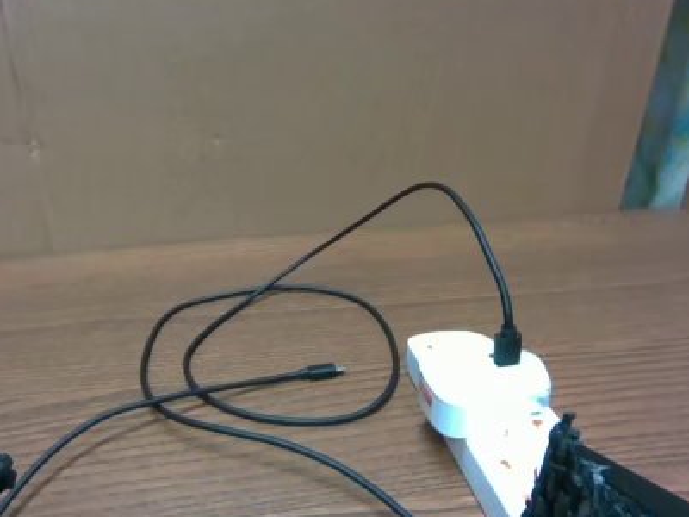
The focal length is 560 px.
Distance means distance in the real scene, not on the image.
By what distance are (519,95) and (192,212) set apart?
14.70 inches

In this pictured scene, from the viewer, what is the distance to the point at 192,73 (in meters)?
0.54

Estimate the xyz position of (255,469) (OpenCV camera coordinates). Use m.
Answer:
(-0.052, 0.124, 0.323)

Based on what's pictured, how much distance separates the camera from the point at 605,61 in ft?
2.07

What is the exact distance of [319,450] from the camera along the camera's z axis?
1.114 ft

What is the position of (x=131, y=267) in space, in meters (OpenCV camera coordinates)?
(-0.218, 0.010, 0.549)

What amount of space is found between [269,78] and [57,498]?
42.3 cm

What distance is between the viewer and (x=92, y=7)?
49.9cm

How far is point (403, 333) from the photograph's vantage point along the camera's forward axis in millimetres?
457

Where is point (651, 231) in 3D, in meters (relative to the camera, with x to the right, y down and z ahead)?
(0.326, -0.029, 0.646)

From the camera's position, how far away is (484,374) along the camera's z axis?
32.1 centimetres

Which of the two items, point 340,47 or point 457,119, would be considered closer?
point 340,47

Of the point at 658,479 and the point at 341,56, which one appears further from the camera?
the point at 341,56

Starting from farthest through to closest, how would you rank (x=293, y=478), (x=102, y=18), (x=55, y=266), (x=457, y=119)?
(x=457, y=119) > (x=55, y=266) > (x=102, y=18) > (x=293, y=478)

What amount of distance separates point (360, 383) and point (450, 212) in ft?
1.03

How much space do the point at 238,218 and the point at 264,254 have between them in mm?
61

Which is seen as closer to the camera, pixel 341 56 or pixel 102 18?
pixel 102 18

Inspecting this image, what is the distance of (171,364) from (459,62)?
0.42m

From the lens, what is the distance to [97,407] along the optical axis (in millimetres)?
363

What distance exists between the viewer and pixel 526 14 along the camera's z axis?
590 millimetres

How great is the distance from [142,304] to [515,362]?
32.0 cm

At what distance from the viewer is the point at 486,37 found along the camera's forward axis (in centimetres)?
59.1

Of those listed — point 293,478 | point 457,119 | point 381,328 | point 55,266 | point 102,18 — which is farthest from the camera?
point 457,119
